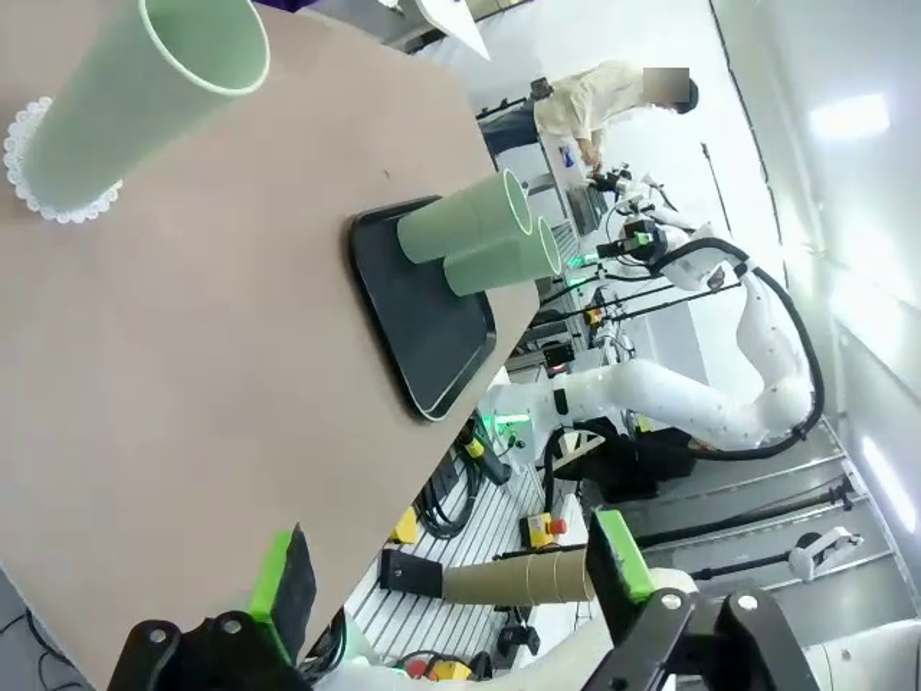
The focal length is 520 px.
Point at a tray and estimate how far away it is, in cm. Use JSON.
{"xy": [436, 334], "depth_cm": 69.4}
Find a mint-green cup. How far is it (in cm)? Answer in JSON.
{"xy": [170, 61], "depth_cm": 16.6}
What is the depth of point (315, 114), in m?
0.545
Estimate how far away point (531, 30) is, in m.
2.958
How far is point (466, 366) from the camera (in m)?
0.752
